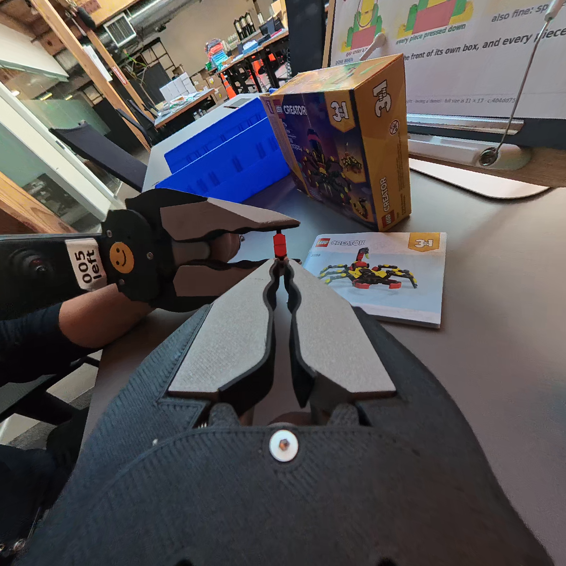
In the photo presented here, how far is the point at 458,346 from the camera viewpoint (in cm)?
16.6

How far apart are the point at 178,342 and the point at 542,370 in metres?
0.202

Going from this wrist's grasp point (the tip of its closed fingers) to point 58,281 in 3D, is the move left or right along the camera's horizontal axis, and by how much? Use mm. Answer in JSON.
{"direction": "left", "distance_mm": 144}

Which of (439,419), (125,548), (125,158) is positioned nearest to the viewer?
(125,548)

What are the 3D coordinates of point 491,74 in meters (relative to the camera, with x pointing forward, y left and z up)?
(0.171, -0.151, 0.151)

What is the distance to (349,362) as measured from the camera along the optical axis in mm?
73

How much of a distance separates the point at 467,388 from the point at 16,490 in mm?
526

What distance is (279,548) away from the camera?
0.038m

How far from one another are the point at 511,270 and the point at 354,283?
0.388ft

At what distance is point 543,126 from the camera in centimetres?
15.3

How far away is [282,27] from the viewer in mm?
3957

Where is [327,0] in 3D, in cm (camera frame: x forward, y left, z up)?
(232.7, -44.1, 277.2)

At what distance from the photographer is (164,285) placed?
0.628ft

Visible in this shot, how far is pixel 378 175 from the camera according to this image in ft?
0.708

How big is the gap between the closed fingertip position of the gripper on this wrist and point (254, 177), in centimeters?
33.7

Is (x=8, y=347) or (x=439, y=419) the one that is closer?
(x=439, y=419)

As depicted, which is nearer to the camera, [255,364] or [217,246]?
[255,364]

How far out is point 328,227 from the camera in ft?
1.003

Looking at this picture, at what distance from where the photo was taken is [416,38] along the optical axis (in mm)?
210

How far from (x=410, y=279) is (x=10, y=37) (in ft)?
24.631

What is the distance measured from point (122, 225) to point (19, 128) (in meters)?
5.307

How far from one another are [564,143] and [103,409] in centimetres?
45.2

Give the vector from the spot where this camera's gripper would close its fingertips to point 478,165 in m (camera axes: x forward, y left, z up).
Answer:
(0.024, -0.145, 0.073)

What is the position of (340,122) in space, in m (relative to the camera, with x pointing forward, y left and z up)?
(0.199, -0.048, 0.134)

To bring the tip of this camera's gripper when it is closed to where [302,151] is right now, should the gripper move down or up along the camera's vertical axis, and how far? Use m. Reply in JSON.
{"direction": "up", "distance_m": 0.148}

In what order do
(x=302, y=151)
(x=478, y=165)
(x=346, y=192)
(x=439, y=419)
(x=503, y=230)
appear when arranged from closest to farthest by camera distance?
(x=439, y=419) < (x=478, y=165) < (x=503, y=230) < (x=346, y=192) < (x=302, y=151)
